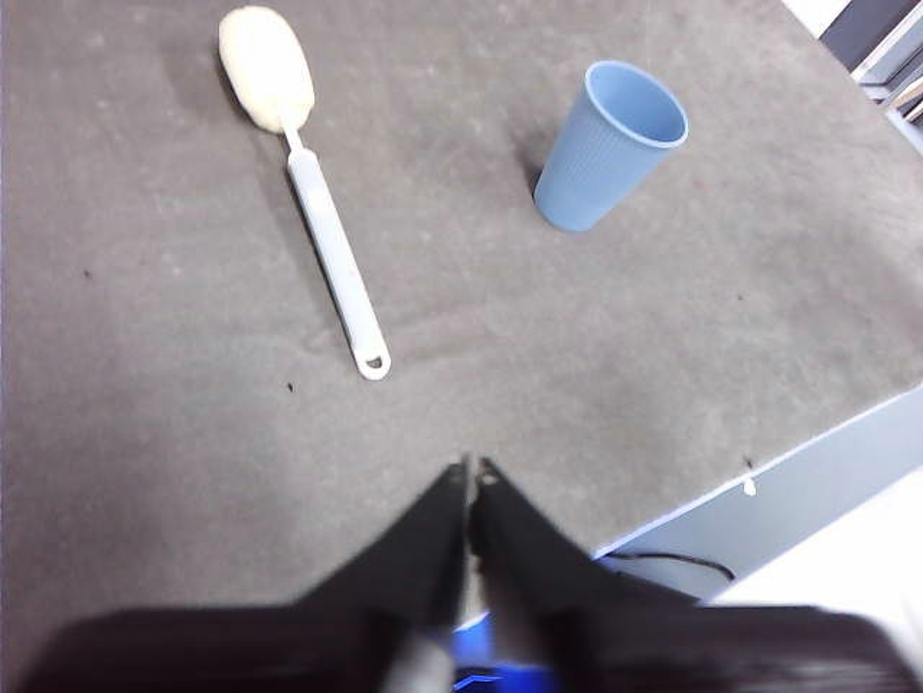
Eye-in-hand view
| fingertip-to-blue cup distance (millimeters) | 364 |
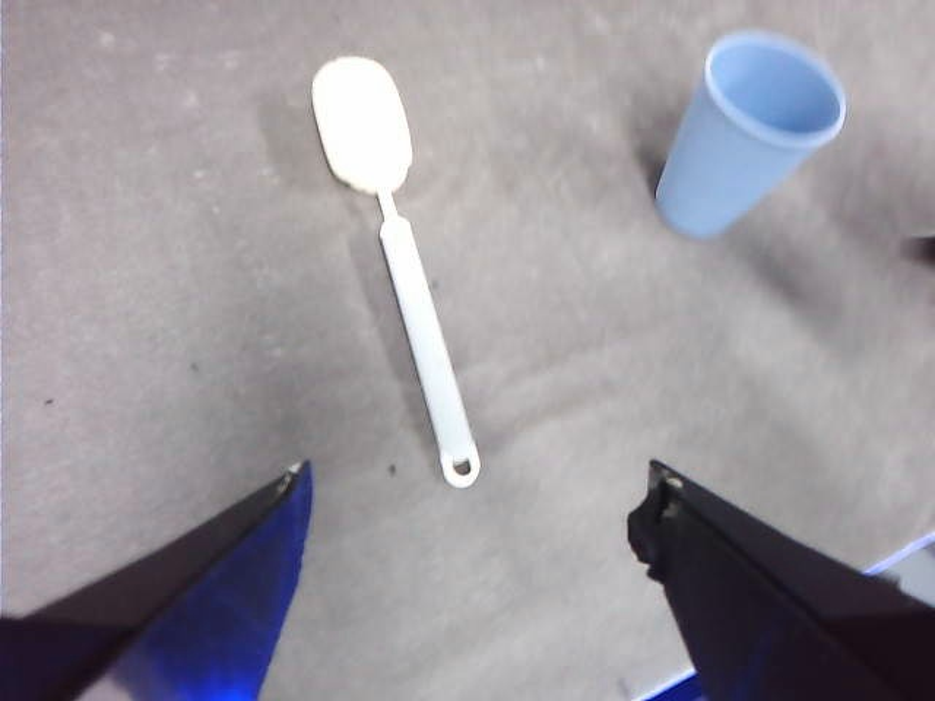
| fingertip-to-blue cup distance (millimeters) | 387 |
